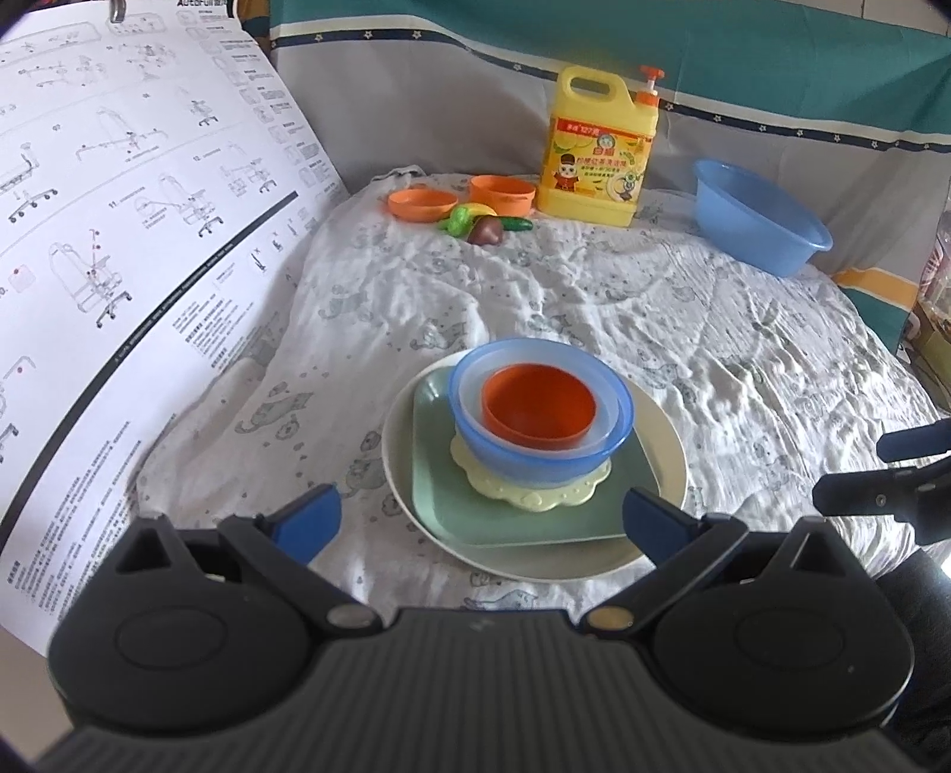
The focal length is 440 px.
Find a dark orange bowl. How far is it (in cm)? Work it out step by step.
Position in the image: (533, 406)
Opposite edges: (481, 396), (594, 416)
Size in pixels = sqrt((594 - 481)^2 + (416 - 396)^2) = 115 px
Real size: about 6.6 cm
Distance = focal length * real size / size in pixels = 440 * 6.6 / 115 = 25.3 cm
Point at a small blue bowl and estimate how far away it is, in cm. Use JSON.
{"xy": [748, 216], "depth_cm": 51.8}
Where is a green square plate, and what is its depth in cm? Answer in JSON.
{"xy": [447, 505], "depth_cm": 23.7}
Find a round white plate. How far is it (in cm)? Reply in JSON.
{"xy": [576, 559], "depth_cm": 21.3}
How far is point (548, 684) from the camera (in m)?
0.047
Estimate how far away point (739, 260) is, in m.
0.590
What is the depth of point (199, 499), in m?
0.232
